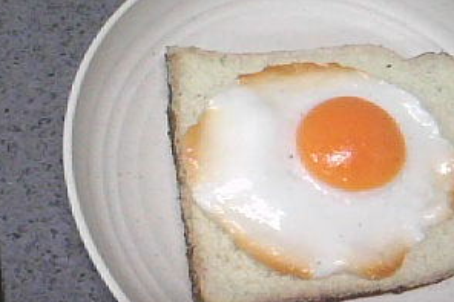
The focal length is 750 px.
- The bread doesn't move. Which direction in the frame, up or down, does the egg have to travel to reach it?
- down
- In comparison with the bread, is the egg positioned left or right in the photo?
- right
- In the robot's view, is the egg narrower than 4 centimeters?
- nope
